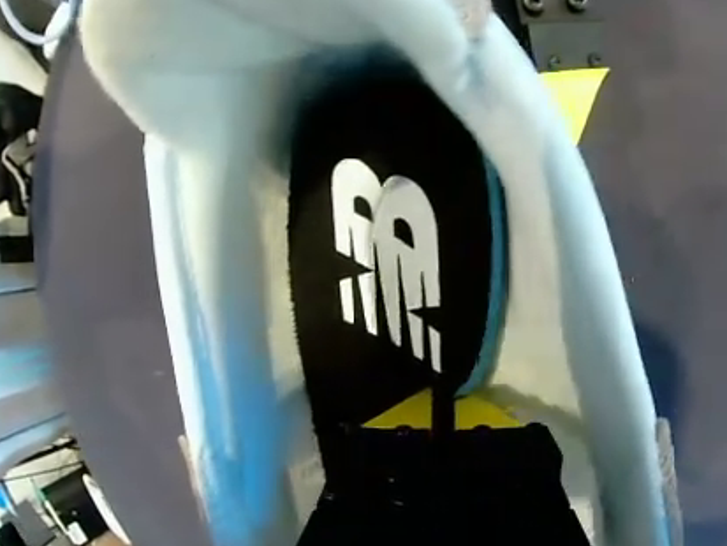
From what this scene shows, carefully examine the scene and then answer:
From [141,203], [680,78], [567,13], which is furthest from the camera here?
[141,203]

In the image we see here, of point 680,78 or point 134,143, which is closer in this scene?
point 680,78

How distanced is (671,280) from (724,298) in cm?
2.9

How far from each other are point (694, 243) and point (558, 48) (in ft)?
0.314

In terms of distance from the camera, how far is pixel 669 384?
0.106 meters

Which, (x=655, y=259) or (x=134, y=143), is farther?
(x=134, y=143)

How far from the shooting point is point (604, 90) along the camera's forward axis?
0.104 meters

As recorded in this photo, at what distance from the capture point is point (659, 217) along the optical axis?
103mm

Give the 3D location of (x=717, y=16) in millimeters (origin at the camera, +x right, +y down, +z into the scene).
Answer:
(150, -117, 76)

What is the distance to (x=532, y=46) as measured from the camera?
0.222 ft

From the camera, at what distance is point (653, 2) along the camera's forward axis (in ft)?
0.290

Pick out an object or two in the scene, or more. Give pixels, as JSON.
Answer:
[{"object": "black insole", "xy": [388, 263]}]

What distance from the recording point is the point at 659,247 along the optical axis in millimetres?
104

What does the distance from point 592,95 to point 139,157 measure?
0.744ft

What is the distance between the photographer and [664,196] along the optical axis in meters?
0.101

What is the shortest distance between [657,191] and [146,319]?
26.1 cm

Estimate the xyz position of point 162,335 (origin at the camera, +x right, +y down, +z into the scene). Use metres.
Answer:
(-0.118, 0.036, 0.190)

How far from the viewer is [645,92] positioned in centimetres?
9.8
